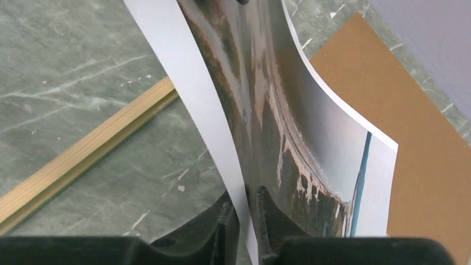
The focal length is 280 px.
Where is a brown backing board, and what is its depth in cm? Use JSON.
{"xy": [443, 184], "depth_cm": 46.7}
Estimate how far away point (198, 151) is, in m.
0.315
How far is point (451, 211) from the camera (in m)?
0.461
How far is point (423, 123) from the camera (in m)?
0.479
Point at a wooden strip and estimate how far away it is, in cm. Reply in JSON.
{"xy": [8, 211], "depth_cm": 22.2}
